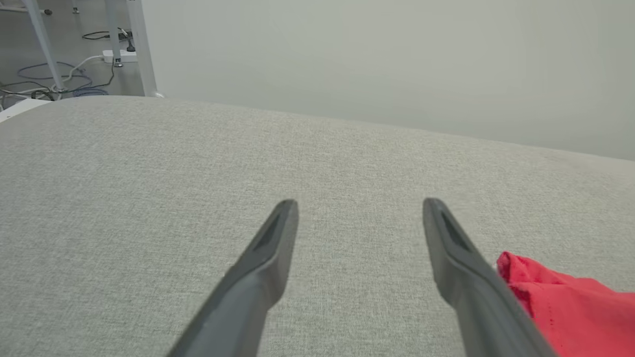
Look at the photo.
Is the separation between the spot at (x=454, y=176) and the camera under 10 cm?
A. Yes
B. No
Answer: B.
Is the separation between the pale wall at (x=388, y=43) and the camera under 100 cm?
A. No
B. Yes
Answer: B.
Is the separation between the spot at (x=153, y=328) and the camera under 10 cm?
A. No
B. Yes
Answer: A.
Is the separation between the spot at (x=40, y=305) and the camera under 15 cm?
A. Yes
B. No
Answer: B.
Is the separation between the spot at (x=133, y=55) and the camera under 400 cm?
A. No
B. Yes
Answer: B.
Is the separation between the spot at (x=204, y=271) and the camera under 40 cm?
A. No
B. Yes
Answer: B.
